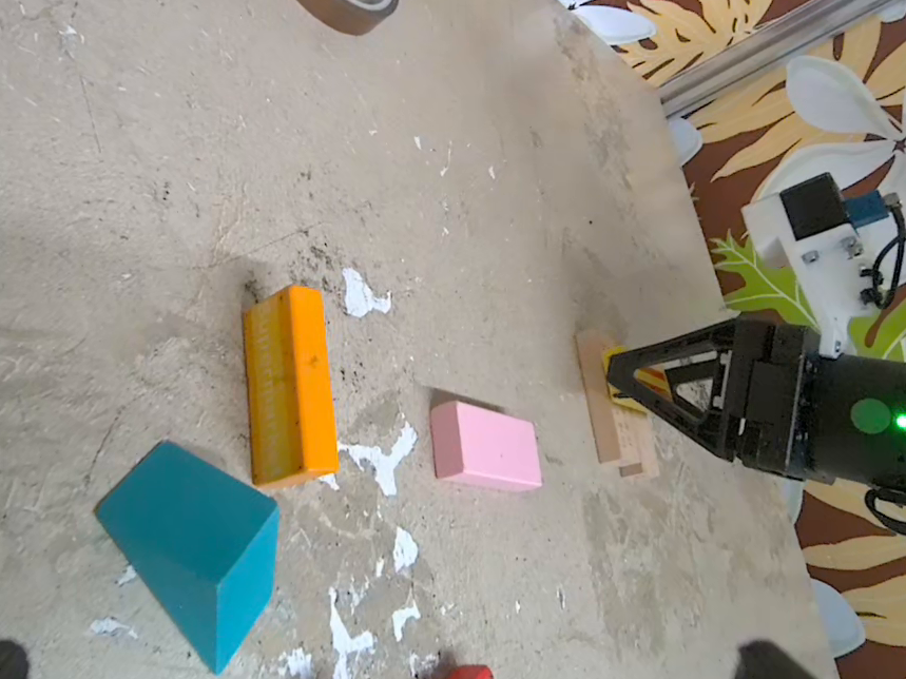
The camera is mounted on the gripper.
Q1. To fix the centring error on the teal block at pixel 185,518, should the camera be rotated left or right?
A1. Left

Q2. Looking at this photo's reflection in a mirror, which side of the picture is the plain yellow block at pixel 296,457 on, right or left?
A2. Right

